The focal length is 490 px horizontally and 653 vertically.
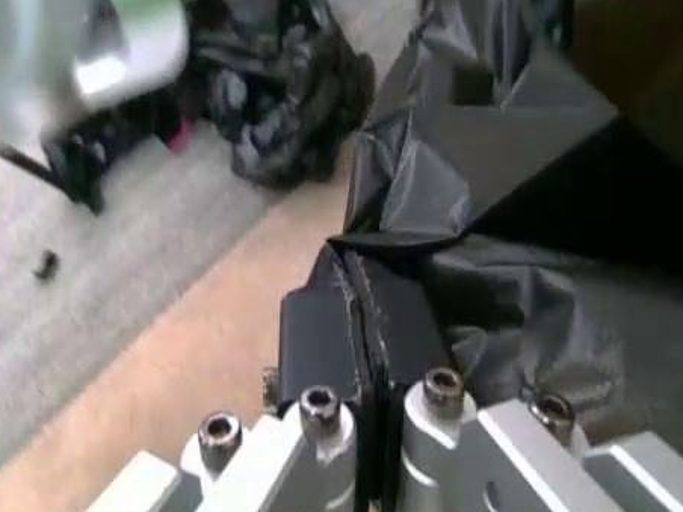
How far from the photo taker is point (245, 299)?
71.7cm

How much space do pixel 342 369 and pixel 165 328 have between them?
0.68 meters

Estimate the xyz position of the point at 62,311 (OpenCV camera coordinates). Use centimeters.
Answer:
(-47.3, 7.1, 79.1)

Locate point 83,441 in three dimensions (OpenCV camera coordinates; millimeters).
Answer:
(-365, 198, 661)

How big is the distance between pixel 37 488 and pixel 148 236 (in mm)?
340

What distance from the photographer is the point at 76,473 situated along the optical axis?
643 mm

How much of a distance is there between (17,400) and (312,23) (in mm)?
677

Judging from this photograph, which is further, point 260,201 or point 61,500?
point 260,201

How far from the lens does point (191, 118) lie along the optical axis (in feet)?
2.98

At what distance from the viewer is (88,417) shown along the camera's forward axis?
0.68m

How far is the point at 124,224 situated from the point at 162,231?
8.9 centimetres

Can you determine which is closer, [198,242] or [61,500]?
[61,500]

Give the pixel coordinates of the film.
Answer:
(537, 333)

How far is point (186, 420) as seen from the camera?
2.099 feet

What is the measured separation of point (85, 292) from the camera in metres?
0.80

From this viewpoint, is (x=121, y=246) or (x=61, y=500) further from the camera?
(x=121, y=246)

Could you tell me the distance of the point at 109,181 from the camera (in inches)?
36.14

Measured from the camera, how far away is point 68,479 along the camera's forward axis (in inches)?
25.20
